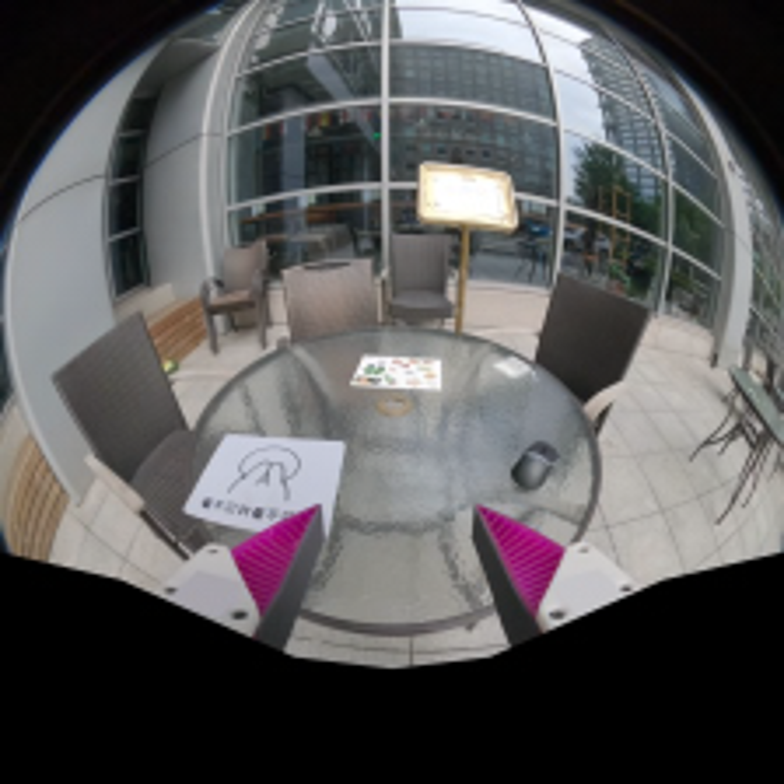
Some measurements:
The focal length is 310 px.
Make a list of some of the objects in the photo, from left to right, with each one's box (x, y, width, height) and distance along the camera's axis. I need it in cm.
1. wooden bench: [147, 298, 59, 62], 253.6 cm
2. white paper with drawing: [186, 434, 160, 98], 48.0 cm
3. brown wicker chair: [200, 242, 70, 112], 274.8 cm
4. brown wicker chair: [280, 259, 98, 87], 156.1 cm
5. sticker sheet: [350, 357, 91, 35], 78.4 cm
6. brown wicker chair: [388, 234, 67, 88], 266.6 cm
7. gold sign stand: [416, 161, 102, 171], 110.1 cm
8. small white paper: [494, 357, 42, 21], 81.6 cm
9. brown wicker chair: [536, 273, 115, 157], 114.5 cm

